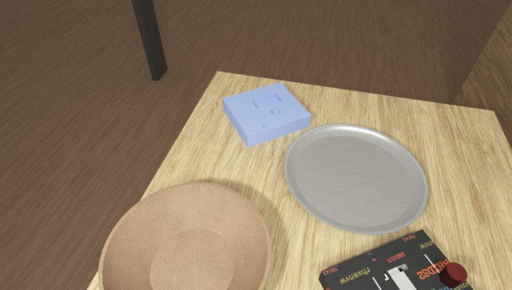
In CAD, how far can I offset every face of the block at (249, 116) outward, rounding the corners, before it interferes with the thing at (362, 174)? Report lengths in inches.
About 0.9 inches
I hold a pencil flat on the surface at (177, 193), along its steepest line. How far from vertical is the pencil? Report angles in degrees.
About 34 deg
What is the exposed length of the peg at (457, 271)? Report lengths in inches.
About 1.0 inches
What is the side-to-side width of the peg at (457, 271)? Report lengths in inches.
About 1.0 inches
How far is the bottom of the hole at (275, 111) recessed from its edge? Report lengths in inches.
About 0.3 inches
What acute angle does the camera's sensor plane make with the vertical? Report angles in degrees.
About 46 deg
